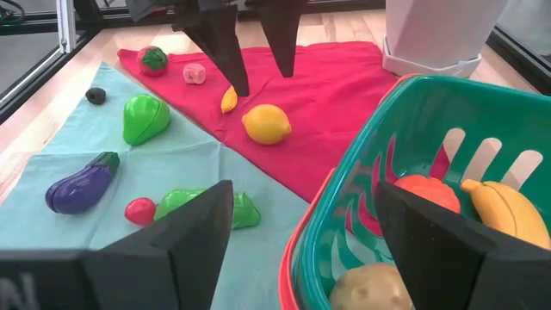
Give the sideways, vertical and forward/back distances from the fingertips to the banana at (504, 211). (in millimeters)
right by 156 mm / down by 54 mm / forward by 80 mm
